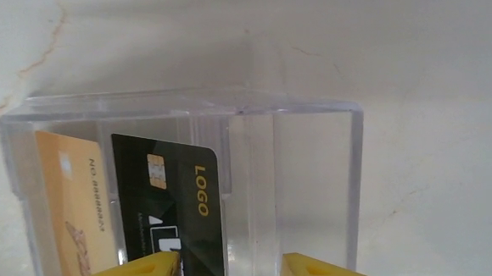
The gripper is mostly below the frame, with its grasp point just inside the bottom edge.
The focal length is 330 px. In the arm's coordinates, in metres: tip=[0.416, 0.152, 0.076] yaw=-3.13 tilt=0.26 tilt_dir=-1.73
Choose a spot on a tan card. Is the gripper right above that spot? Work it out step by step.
Tan card: pixel (71, 200)
Where the gripper would land: (230, 254)
Offset right in the picture ≈ -0.058 m
Offset up in the picture ≈ 0.008 m
Picture right, in the arm's axes = (cos(yaw), sin(yaw)) = (cos(-3.13), sin(-3.13)) = (-1.000, -0.012)
Picture up, in the arm's axes = (-sin(yaw), cos(yaw)) = (0.012, -1.000)
Move = offset right * picture right + offset up * picture up = -0.058 * (-1.000, -0.012) + 0.008 * (0.012, -1.000) = (0.058, -0.007) m
New position = tip + move = (0.416, 0.152) + (0.058, -0.007) = (0.474, 0.145) m
Distance to move = sqrt(0.058^2 + (-0.007)^2) = 0.058 m
Lined up (within 0.02 m)? 0.058 >= 0.02, so no
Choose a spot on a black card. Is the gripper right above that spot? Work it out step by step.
Black card: pixel (181, 209)
Where the gripper would land: (230, 254)
Offset right in the picture ≈ -0.015 m
Offset up in the picture ≈ 0.013 m
Picture right, in the arm's axes = (cos(yaw), sin(yaw)) = (cos(-3.13), sin(-3.13)) = (-1.000, -0.012)
Picture up, in the arm's axes = (-sin(yaw), cos(yaw)) = (0.012, -1.000)
Move = offset right * picture right + offset up * picture up = -0.015 * (-1.000, -0.012) + 0.013 * (0.012, -1.000) = (0.015, -0.013) m
New position = tip + move = (0.416, 0.152) + (0.015, -0.013) = (0.431, 0.139) m
Distance to move = sqrt(0.015^2 + (-0.013)^2) = 0.01985 m
Lined up (within 0.02 m)? 0.01985 < 0.02, so yes
